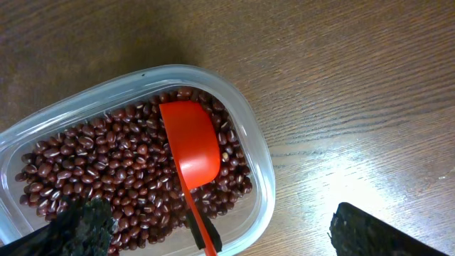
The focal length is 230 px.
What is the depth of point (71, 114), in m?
0.124
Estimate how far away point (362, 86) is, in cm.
18.9
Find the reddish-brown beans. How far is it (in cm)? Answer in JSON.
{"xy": [107, 178], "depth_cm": 15.3}
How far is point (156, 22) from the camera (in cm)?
17.7
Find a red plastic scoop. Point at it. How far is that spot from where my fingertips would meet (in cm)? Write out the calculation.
Where the fingertips would meet: at (225, 212), depth ≈ 9.5 cm
Red plastic scoop: at (190, 150), depth ≈ 13.9 cm
Forward = object depth − fingertip depth = 13.9 − 9.5 = 4.4 cm
Right of the fingertips ≈ -2.1 cm
Down from the fingertips ≈ -2.1 cm
Straight-line distance = √(forward² + right² + down²) = √(4.4² + (-2.1)² + (-2.1)²) = 5.3 cm
